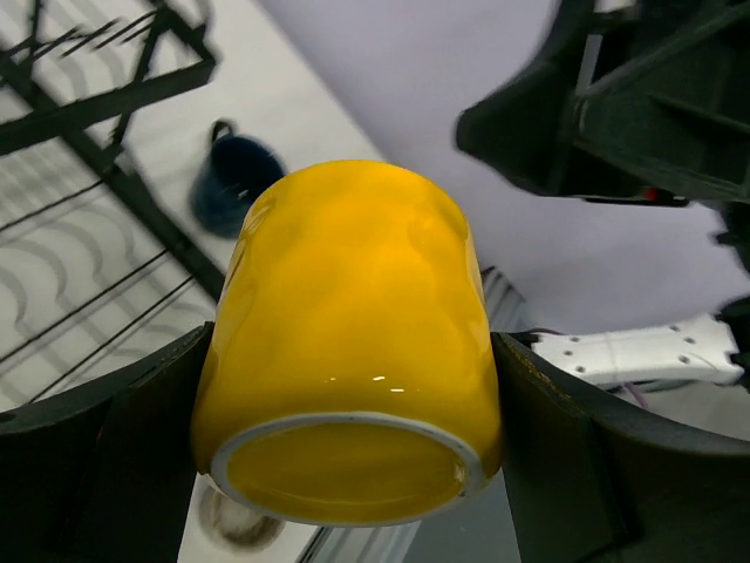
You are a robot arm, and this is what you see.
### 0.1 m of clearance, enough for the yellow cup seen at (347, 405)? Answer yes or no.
Yes

